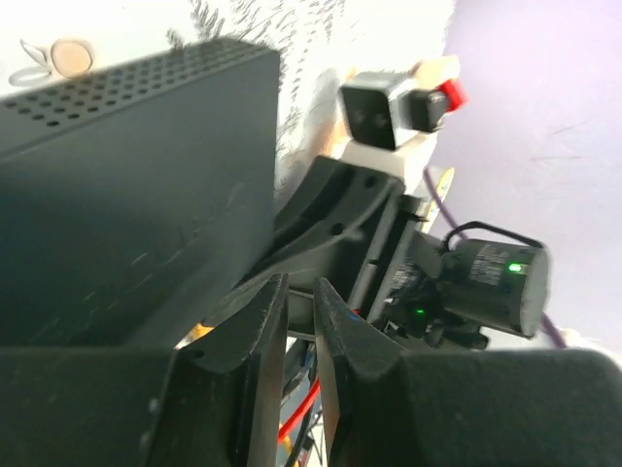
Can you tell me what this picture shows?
A close, tilted view past dark gripper fingers shows a large dark panel or case with a row of holes, black mechanical parts, a cylindrical device and some cables against a pale background.
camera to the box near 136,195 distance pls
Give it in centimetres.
10.5 cm
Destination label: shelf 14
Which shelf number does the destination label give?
The label gives shelf 14.
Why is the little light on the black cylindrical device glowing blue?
The little light is actually green, not blue.
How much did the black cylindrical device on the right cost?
I can't tell its price from the photo.
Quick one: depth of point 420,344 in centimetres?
31.3 cm
